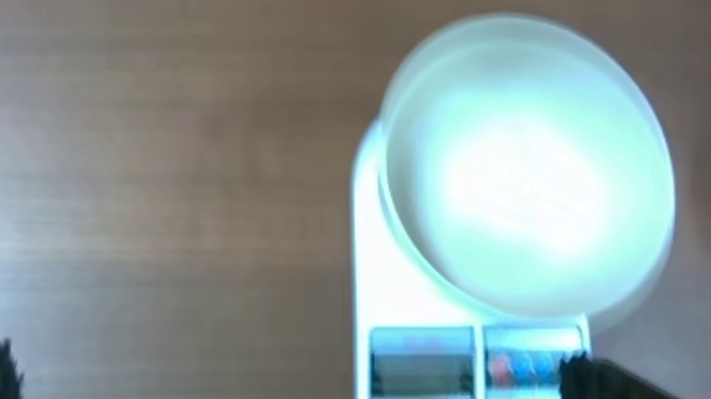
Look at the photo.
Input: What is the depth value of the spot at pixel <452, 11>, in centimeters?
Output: 45.1 centimeters.
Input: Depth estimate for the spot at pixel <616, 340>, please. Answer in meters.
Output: 0.417 meters.
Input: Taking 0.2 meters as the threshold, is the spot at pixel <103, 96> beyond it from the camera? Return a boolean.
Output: True
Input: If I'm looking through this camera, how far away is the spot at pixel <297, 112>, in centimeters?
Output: 40.6 centimeters.
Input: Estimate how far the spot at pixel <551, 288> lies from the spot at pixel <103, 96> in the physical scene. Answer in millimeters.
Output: 307 millimeters.
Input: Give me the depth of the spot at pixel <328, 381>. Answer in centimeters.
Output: 36.9 centimeters.
